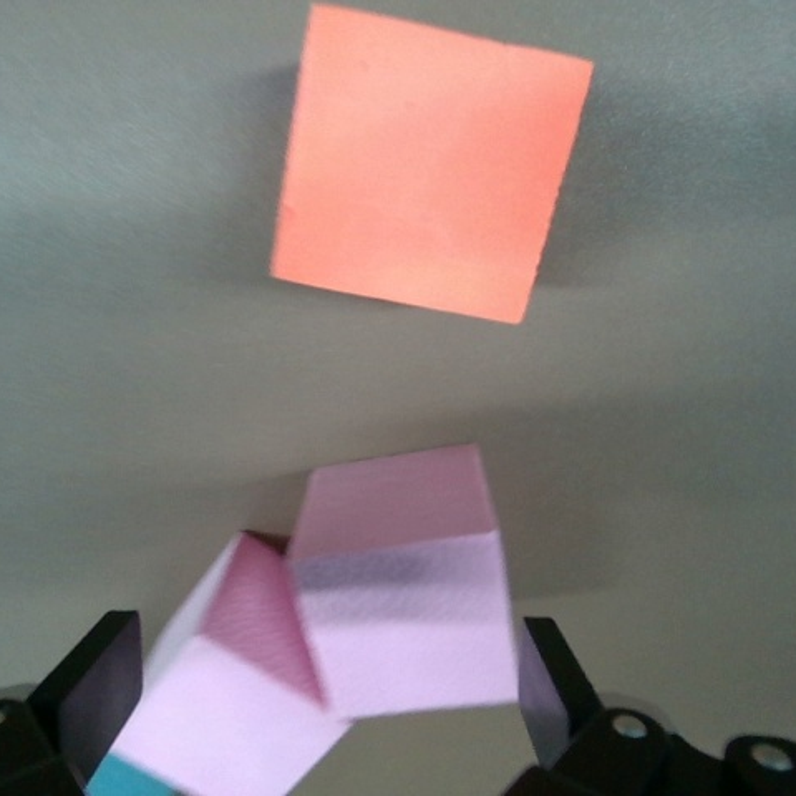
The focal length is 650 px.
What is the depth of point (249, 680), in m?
0.197
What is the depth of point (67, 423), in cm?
23.6
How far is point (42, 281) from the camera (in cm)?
21.8
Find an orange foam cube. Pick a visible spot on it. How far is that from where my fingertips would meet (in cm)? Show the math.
Where the fingertips would meet: pixel (331, 648), depth ≈ 16.4 cm
Orange foam cube: pixel (428, 165), depth ≈ 14.5 cm
Ahead = object depth − fingertip depth = 14.5 − 16.4 = -1.9 cm
Right of the fingertips ≈ 2.3 cm
Down from the fingertips ≈ -11.6 cm
Distance = √(ahead² + right² + down²) = √((-1.9)² + 2.3² + (-11.6)²) = 12.0 cm
